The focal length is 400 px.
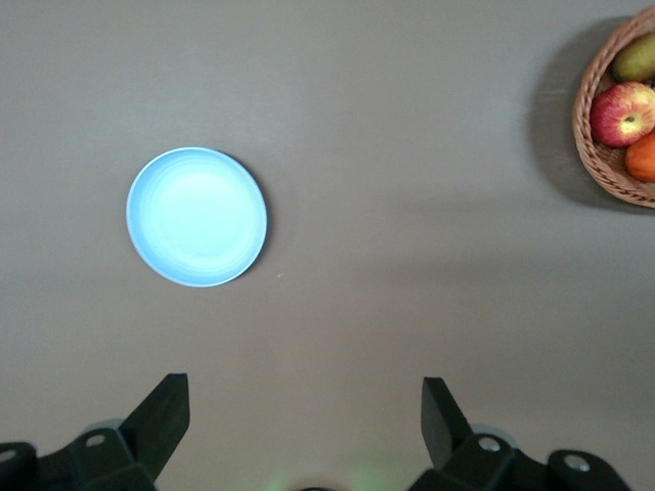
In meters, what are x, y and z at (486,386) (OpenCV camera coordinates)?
(0.252, 0.220, 0.638)

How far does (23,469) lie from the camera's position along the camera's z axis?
0.09 meters

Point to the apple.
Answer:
[623, 114]

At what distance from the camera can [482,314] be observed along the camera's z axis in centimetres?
61.1

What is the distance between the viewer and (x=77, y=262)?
0.61 m

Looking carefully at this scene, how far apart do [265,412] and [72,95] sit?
1.840 feet

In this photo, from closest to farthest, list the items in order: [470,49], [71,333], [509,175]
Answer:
[470,49]
[509,175]
[71,333]

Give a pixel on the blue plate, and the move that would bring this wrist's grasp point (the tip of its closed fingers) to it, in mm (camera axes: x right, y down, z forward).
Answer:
[197, 215], offset (-186, -113, 418)

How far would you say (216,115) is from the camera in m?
0.56

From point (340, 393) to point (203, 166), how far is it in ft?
1.35

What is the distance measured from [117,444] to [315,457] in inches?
25.56

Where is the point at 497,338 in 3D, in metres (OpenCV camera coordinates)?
(0.262, 0.138, 0.619)

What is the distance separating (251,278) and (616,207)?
0.55 metres

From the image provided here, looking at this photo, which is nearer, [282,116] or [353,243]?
[282,116]

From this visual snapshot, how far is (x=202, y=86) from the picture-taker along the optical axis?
1.794ft

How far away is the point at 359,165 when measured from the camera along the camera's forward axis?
56.6 centimetres

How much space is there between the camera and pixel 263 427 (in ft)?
2.18

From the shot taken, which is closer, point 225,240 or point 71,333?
point 225,240

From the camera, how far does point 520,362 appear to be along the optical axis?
627 mm
